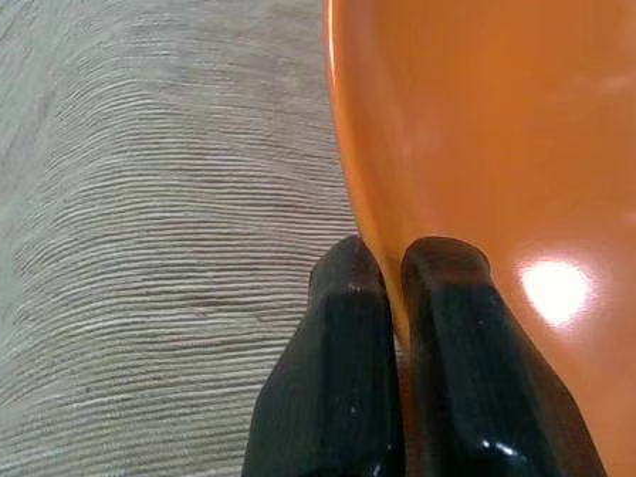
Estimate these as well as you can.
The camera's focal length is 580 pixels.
Which sits closer to the camera, point (206, 136) or point (513, 342), in this frame? -> Point (513, 342)
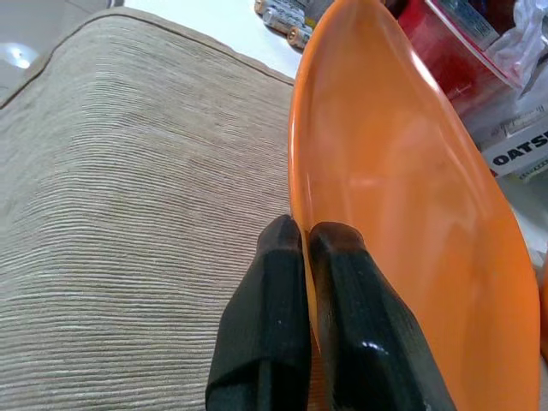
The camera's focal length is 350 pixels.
Which sits closer to the camera, point (412, 99) or point (292, 216), in this frame? -> Point (292, 216)
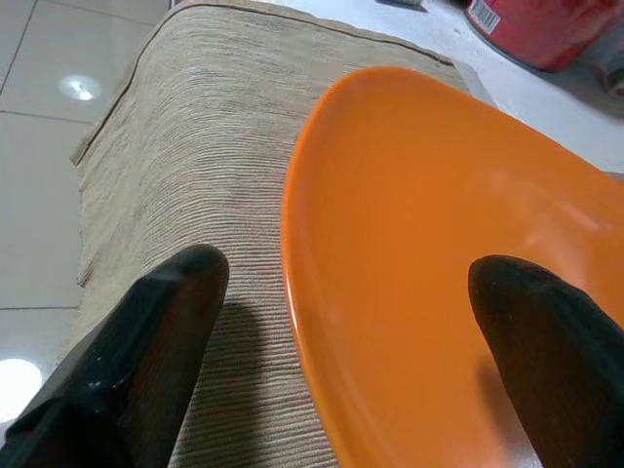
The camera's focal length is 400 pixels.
Which sits closer to the camera, point (187, 186) or point (599, 406), in this frame? -> Point (599, 406)
